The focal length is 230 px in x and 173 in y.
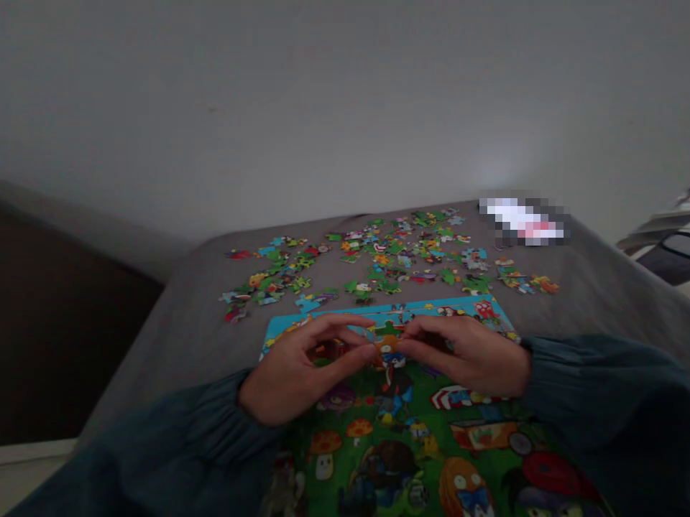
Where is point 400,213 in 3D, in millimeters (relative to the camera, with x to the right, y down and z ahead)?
(114, -120, 452)

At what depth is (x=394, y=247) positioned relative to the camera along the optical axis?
1.271ft

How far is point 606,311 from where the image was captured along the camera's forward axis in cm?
23.4

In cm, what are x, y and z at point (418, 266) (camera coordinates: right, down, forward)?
(11.7, 1.7, 34.7)

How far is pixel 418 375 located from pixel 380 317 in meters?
0.093

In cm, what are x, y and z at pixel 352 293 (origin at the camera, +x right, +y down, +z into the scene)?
(1.2, 6.7, 33.3)

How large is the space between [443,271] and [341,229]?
21.4 cm

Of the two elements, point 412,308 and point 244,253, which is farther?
point 244,253

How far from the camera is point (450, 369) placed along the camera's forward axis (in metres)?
0.173

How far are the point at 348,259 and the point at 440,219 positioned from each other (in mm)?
211

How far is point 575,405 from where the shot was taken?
130 mm

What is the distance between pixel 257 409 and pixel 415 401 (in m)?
0.142

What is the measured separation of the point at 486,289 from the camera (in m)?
0.294

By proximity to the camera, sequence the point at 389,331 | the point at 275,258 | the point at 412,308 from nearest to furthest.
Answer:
1. the point at 389,331
2. the point at 412,308
3. the point at 275,258

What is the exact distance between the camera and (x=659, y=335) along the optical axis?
200mm

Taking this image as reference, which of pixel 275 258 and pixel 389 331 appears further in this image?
pixel 275 258

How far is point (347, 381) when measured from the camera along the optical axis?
24.3 cm

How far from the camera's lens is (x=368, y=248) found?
397mm

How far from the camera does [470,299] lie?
286 mm

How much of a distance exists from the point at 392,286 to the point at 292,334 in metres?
0.170

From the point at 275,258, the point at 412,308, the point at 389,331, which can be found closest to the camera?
the point at 389,331

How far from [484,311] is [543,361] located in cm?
12.1
